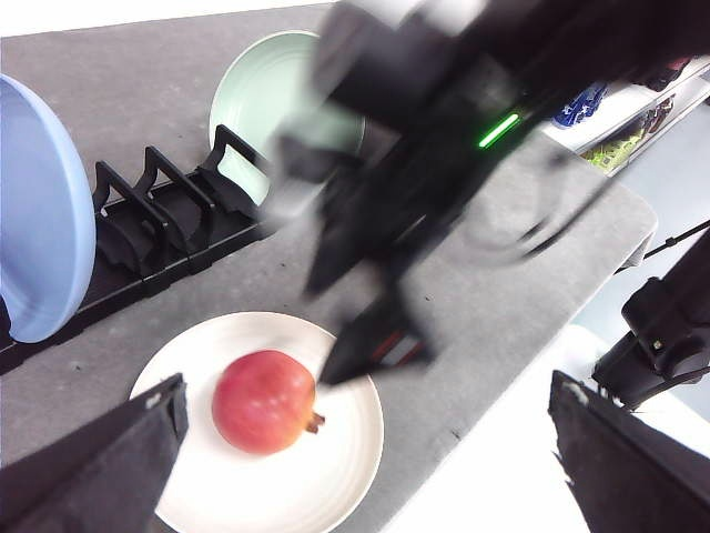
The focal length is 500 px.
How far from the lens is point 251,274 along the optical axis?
536 millimetres

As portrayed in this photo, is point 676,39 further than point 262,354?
No

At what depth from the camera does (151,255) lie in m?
0.474

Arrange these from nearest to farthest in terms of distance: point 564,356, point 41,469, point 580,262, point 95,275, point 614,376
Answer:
point 41,469, point 95,275, point 614,376, point 564,356, point 580,262

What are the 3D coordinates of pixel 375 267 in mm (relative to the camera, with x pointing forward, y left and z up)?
(283, -3, -1)

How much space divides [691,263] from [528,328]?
0.650ft

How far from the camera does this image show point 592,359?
1.949ft

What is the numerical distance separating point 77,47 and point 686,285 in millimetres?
817

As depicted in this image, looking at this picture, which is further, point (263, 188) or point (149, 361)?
point (263, 188)

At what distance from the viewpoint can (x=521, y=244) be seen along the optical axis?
702 millimetres

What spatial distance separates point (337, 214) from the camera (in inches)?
10.93

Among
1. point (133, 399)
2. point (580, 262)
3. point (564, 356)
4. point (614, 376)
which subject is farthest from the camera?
point (580, 262)

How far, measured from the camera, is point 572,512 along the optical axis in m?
0.460

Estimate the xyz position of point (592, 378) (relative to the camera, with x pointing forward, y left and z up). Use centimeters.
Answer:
(57.3, -25.3, -12.7)

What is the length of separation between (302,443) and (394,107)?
0.298 m

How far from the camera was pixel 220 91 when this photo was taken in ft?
1.949

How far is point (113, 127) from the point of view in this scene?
2.068 ft

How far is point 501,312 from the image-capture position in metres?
0.602

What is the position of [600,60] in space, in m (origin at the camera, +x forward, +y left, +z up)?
(0.226, -0.103, 0.091)

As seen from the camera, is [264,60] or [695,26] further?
[264,60]

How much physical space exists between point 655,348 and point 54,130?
52.9 centimetres

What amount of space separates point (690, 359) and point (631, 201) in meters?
0.482

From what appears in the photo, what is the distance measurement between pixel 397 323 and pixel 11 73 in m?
0.653
